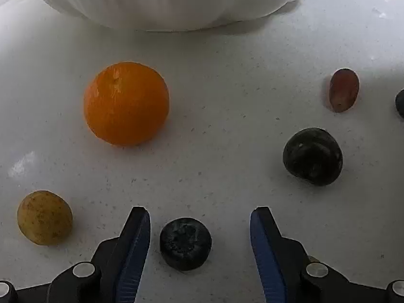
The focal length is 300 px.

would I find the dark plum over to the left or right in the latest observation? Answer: Right
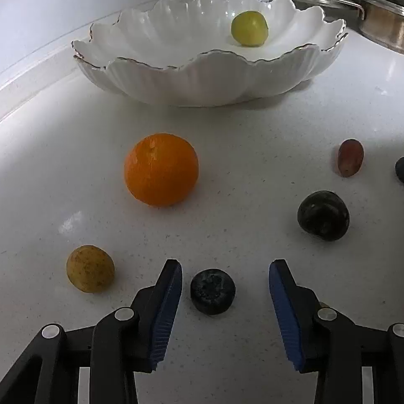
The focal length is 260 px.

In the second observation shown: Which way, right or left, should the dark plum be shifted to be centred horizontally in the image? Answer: Left
